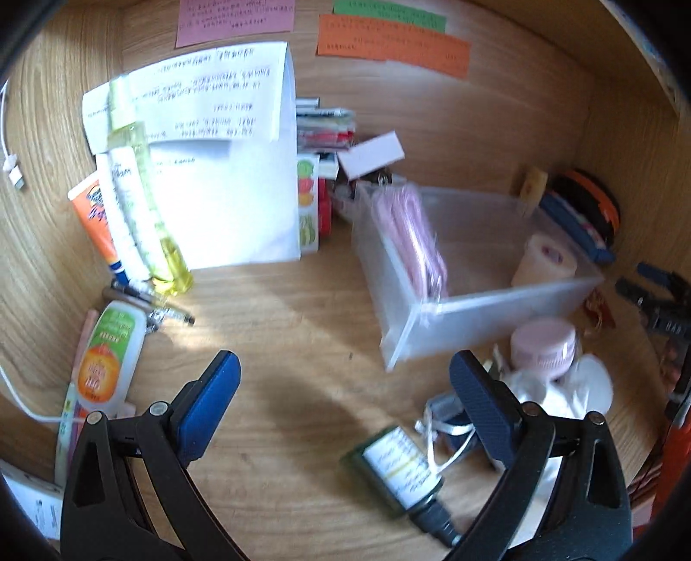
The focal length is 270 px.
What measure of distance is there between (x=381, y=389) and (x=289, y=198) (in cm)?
18.7

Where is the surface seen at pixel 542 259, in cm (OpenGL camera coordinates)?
(19.8, 2.0, -21.5)

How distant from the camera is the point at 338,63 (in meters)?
0.248

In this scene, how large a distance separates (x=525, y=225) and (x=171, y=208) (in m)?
0.442

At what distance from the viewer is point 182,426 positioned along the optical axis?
5.8 centimetres

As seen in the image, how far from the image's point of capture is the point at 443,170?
14.82 inches

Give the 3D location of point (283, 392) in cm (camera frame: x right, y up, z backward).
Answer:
(-4.7, -8.4, -18.1)

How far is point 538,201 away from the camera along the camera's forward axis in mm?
371

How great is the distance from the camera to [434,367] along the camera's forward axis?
20.4 centimetres

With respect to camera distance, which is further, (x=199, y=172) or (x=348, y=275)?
(x=348, y=275)

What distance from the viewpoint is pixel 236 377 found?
98 millimetres

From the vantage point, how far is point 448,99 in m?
0.295

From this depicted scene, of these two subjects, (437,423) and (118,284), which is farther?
(118,284)

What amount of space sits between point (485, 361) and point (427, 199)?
0.181 m

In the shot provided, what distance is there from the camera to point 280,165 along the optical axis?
21.2 centimetres

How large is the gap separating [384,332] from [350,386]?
0.051 metres

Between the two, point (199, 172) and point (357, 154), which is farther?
point (357, 154)
